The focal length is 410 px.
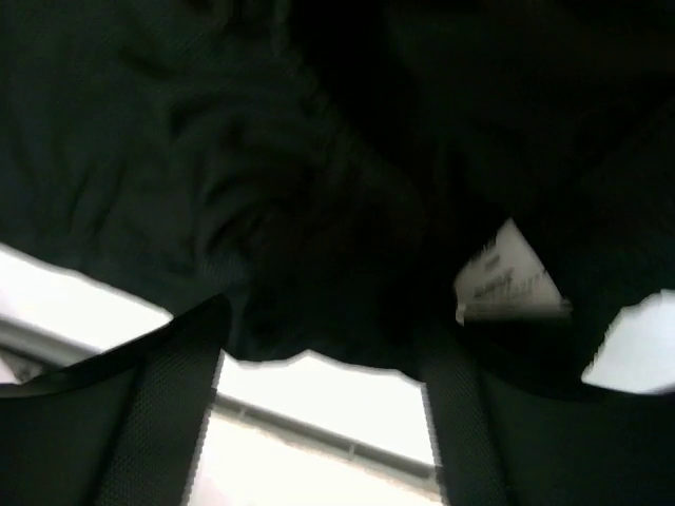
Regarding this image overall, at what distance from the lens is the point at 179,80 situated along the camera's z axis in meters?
0.151

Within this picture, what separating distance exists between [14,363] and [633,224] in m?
0.570

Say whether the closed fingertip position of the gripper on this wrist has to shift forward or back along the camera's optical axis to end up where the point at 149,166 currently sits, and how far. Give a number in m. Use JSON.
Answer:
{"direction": "forward", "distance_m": 0.037}

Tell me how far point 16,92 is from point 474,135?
0.214 metres

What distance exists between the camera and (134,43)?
0.152 meters

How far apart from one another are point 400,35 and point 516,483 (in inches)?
4.47

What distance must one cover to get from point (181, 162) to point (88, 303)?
0.195 m

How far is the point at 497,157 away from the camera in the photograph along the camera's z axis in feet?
0.397

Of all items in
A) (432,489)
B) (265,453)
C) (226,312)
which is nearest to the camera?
(226,312)

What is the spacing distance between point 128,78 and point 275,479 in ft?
1.096

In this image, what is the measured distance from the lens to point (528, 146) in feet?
0.384

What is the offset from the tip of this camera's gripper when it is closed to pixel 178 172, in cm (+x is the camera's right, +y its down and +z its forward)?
(-6.6, -5.5, 2.9)

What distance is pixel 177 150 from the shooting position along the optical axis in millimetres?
170

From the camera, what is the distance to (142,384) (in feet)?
0.279

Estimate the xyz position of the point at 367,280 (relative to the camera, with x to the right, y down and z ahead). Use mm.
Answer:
(9, 8, 144)

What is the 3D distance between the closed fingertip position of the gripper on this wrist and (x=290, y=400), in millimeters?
153

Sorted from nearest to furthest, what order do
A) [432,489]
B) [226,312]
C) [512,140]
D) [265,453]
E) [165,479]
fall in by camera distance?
[165,479], [512,140], [226,312], [432,489], [265,453]

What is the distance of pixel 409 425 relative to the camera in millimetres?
236

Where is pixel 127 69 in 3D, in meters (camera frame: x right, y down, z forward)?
(-0.087, -0.077, 0.161)

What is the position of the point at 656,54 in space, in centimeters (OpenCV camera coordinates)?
(7.8, -5.1, 9.9)

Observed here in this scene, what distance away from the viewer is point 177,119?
160 millimetres

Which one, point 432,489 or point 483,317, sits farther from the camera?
point 432,489

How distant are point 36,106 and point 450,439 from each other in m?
0.233

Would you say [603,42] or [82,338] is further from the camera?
[82,338]

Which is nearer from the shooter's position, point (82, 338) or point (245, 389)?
point (245, 389)

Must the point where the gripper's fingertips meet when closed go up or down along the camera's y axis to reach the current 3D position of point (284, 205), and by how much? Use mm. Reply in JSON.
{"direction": "up", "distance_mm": 37}

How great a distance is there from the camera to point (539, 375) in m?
0.079
